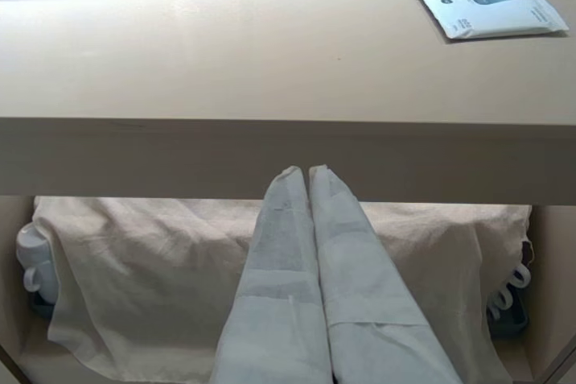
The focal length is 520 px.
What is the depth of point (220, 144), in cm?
44.1
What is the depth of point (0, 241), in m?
0.73
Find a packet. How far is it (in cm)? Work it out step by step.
Pixel: (495, 12)
Edge pixels: (435, 17), (552, 7)
Size in the image = √((552 - 435)² + (17 - 7)²) = 117 px
Physical size ≈ 12.0 cm
Depth = focal length · physical size / size in the image = 520 · 12.0 / 117 = 53.3 cm
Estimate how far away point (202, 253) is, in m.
0.76
